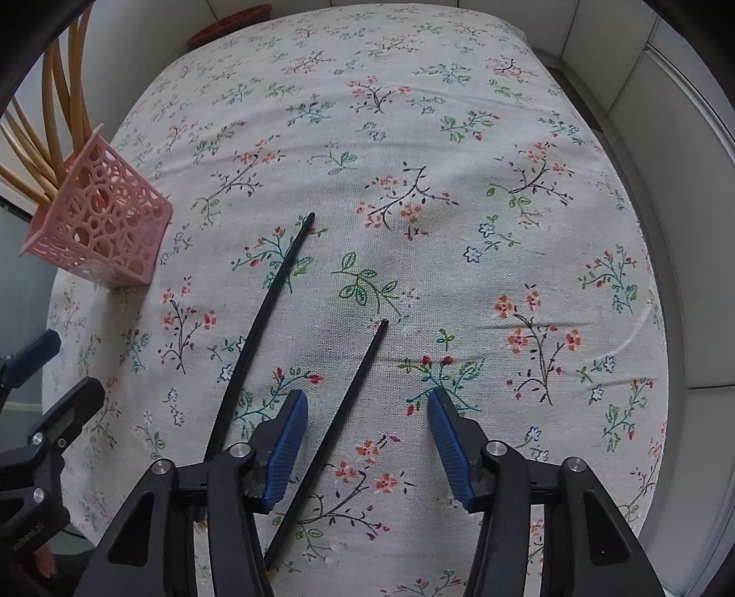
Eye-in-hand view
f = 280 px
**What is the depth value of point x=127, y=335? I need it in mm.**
149

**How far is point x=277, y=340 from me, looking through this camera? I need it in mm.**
136

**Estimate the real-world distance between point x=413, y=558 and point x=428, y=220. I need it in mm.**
176

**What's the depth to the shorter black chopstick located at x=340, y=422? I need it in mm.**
124

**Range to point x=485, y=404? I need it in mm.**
119

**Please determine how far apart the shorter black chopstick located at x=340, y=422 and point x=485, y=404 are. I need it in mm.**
67

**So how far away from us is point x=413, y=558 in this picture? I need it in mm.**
106

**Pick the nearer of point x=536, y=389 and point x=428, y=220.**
point x=536, y=389

